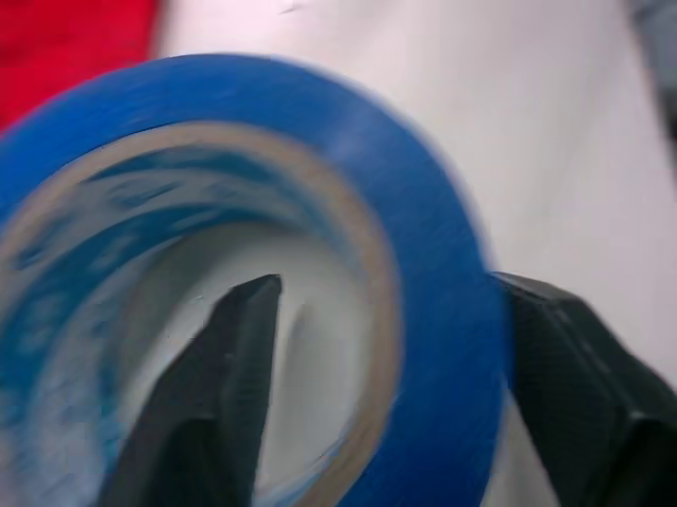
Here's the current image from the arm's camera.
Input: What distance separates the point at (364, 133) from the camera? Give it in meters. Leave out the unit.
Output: 0.082
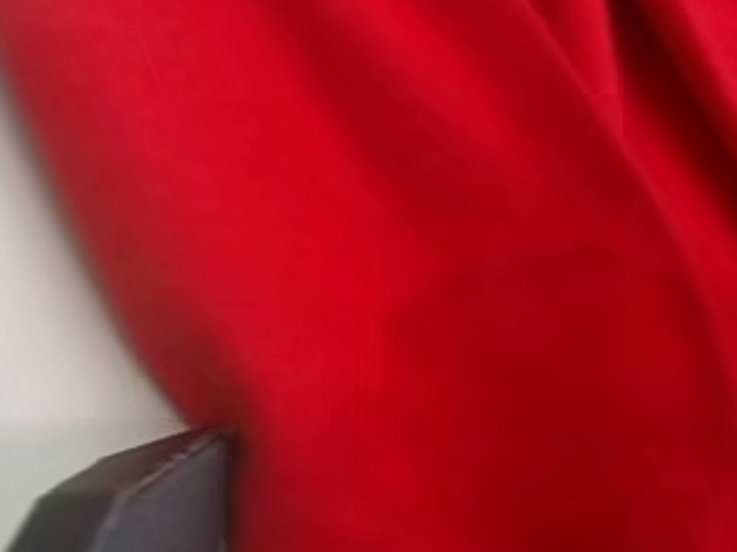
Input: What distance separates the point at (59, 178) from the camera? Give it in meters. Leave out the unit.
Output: 0.112
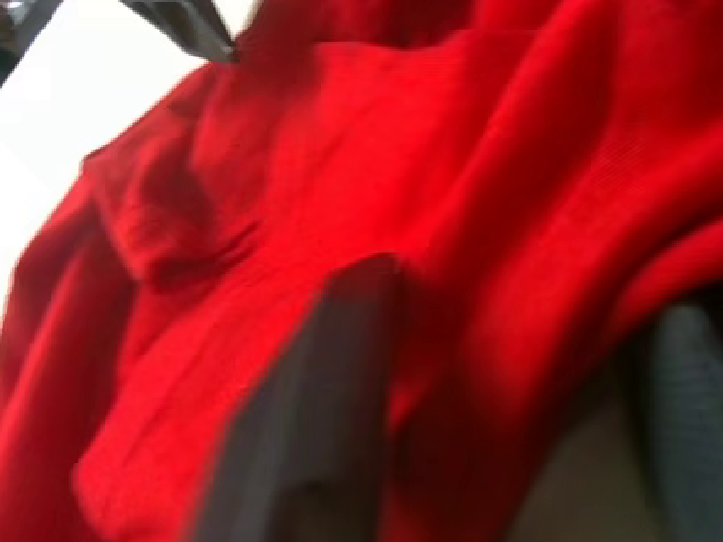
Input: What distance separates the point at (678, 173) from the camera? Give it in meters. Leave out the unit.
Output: 0.073
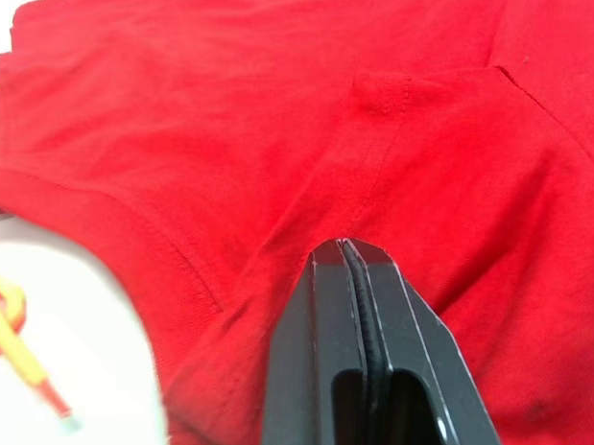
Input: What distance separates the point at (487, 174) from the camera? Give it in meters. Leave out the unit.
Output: 0.098
